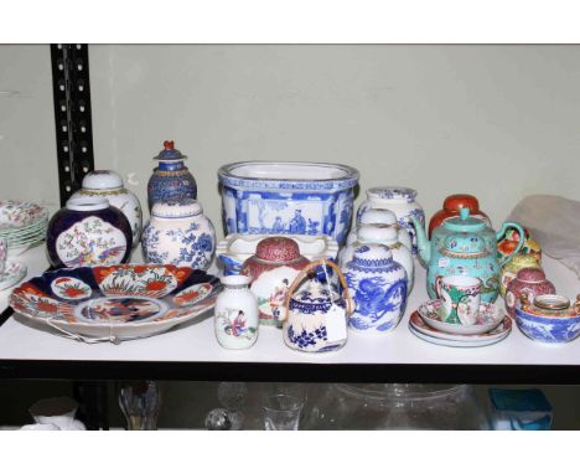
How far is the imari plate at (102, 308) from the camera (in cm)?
125.7
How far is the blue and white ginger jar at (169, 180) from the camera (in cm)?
153.7
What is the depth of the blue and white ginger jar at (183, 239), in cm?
135.8
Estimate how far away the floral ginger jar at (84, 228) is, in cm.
135.1
